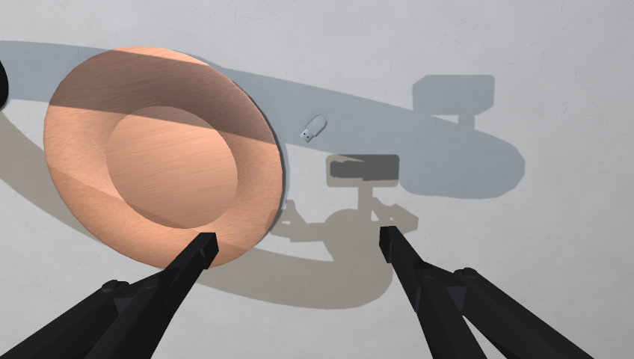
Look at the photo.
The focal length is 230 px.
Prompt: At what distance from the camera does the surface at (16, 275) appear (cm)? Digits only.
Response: 33.2

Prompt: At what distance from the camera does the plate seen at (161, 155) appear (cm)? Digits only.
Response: 27.7

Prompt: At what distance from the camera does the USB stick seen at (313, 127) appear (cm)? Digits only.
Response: 26.6

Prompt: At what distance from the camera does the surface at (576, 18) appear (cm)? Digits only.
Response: 24.3

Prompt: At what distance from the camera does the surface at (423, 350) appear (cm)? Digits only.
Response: 39.2

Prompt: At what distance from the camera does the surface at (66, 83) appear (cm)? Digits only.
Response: 24.0

